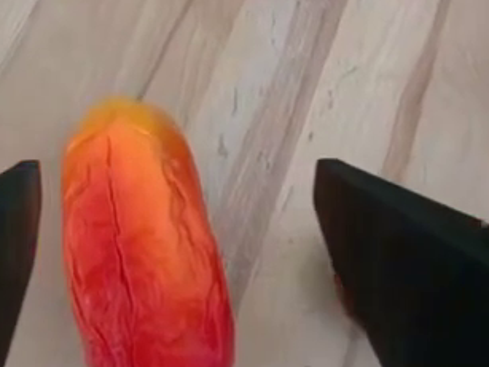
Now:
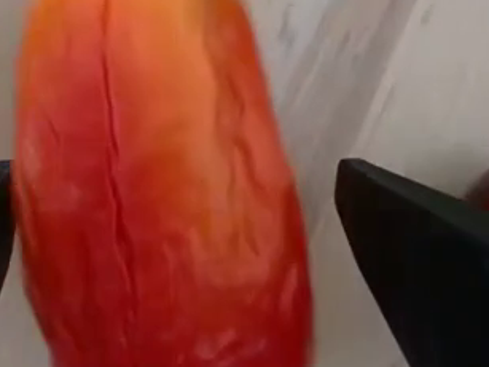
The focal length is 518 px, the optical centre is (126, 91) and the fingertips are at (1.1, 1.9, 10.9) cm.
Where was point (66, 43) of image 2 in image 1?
[88, 172]
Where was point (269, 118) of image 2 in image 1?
[201, 208]
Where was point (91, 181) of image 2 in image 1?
[105, 247]
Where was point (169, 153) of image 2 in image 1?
[146, 229]
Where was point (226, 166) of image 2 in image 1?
[177, 235]
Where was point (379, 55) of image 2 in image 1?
[282, 164]
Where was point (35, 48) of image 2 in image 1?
[71, 175]
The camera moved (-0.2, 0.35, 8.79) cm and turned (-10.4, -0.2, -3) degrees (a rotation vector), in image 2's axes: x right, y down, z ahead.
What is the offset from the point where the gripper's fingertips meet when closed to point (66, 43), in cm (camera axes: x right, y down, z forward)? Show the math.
Match in image 1: (88, 172)
Lens distortion: small
Corrected for the turn = (88, 172) rotated by (10.4, 0.2, 3) degrees = (89, 75)
Disparity in y = 75 − 43 = 32 px
Pixels from centre = 75 − 91 = -16 px
Depth = (focal length × move down − pixels from centre × move ahead) / disparity = (518 × 0.35 − (-16) × 8.79) / 32 = (181.3 − (-140.64)) / 32 = 321.94 / 32 = 10.1 cm
Right of the camera = (x − centre x) × depth / focal length = (66 − 126) × 10.1 / 518 = -1.2 cm
Down from the camera = (y − centre y) × depth / focal length = (43 − 91) × 10.1 / 518 = -0.9 cm
From the fingertips = (right, down, depth) − fingertips = (-1.2, -0.9, 10.1) − (1.1, 1.9, 10.9) = (-2.3, -2.8, -0.8) cm
If I closed now, would that point be between the fingertips? no
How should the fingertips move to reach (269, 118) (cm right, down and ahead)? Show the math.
Match in image 1: (201, 208)
Lens distortion: small
Corrected for the turn = (201, 208) rotated by (10.4, 0.2, 3) degrees = (197, 116)
Disparity in x = 197 − 269 = -72 px
Pixels from centre = 197 − 126 = 71 px
Depth = (focal length × move right − pixels from centre × move ahead) / disparity = (518 × (-0.2) − 71 × 8.79) / (-72) = (-103.6 − 624.09) / (-72) = -727.69 / (-72) = 10.1 cm
Right of the camera = (x − centre x) × depth / focal length = (269 − 126) × 10.1 / 518 = 2.8 cm
Down from the camera = (y − centre y) × depth / focal length = (118 − 91) × 10.1 / 518 = 0.5 cm
From the fingertips = (right, down, depth) − fingertips = (2.8, 0.5, 10.1) − (1.1, 1.9, 10.9) = (1.7, -1.4, -0.8) cm
If I closed now, would that point be between the fingertips? maybe
